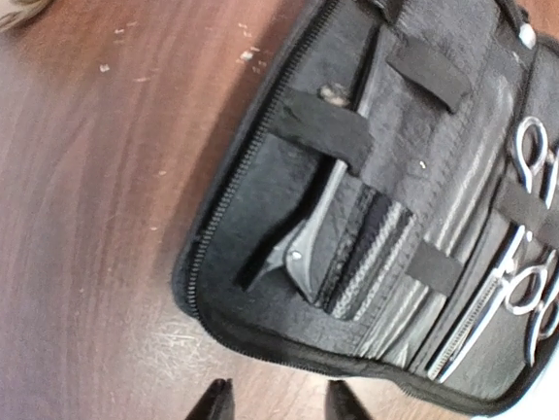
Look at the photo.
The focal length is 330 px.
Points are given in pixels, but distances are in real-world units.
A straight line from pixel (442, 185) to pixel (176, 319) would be 142 mm long.
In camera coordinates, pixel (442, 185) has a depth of 137 mm.
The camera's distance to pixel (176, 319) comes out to 150 mm.
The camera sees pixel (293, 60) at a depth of 136 mm.
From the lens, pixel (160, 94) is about 145 mm away.
